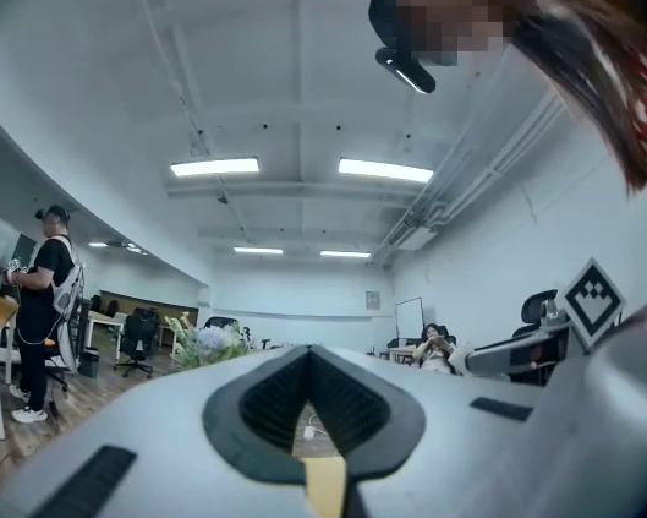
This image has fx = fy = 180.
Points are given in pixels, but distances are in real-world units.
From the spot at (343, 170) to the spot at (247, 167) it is 1.1 meters.
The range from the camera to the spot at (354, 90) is 1.7 meters.
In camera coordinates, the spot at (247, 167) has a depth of 1.8 meters.
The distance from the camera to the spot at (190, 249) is 3.7 meters.
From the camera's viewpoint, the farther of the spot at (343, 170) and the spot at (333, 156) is the spot at (333, 156).
